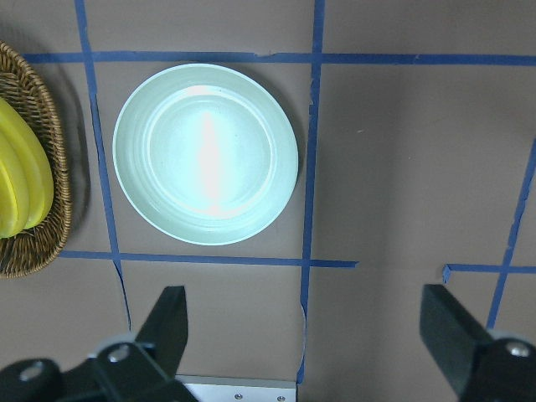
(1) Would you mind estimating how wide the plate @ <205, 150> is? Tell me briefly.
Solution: Best guess: 19.7 centimeters.
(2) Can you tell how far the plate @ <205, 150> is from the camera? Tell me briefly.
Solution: Looks like 42.8 centimeters.
